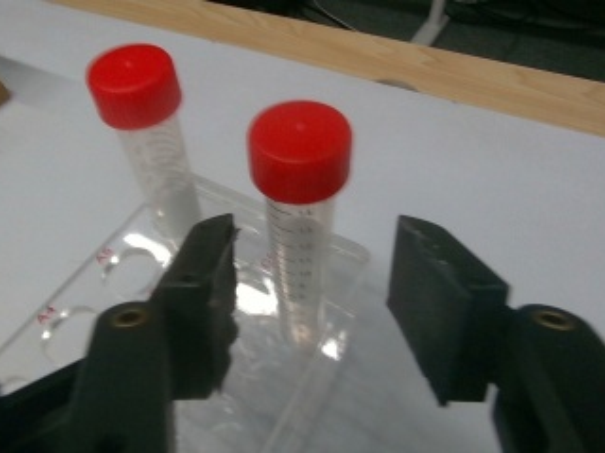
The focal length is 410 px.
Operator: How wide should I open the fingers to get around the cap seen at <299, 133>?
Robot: 1.9cm
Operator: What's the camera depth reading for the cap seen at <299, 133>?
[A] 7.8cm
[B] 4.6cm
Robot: A
